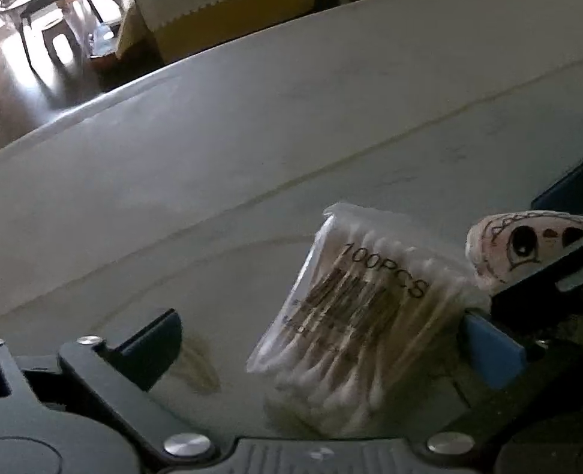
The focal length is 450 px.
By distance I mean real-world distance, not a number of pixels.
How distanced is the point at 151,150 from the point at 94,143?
5.7 cm

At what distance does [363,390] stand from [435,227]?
8.8 cm

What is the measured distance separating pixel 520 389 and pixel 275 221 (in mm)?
149

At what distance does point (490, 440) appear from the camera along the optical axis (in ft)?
0.199

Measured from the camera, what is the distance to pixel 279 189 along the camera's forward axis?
8.79 inches

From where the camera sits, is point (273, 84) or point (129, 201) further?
point (273, 84)

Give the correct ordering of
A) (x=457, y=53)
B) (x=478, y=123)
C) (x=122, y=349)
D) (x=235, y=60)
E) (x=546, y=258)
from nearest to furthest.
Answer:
(x=122, y=349), (x=546, y=258), (x=478, y=123), (x=457, y=53), (x=235, y=60)

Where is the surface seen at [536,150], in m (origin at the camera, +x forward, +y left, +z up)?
(0.205, -0.127, 0.044)

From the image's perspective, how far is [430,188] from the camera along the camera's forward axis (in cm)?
20.5

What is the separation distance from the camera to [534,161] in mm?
201

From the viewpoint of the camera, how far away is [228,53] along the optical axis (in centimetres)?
33.2

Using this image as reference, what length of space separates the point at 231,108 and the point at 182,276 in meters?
0.127

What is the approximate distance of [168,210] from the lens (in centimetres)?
23.0

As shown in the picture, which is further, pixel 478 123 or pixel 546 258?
pixel 478 123

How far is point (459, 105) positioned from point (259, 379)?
0.185 meters

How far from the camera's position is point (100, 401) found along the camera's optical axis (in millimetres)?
77

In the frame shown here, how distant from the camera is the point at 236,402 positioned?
0.158m

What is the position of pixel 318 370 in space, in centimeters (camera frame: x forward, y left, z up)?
(13.4, -0.8, -4.1)

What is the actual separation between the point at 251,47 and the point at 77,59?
267.4cm

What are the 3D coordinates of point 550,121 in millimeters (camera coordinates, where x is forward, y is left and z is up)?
(216, -145, 63)

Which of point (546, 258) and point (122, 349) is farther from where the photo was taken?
point (546, 258)

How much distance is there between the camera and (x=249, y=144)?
9.89 inches

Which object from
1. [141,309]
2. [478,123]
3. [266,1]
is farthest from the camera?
[266,1]
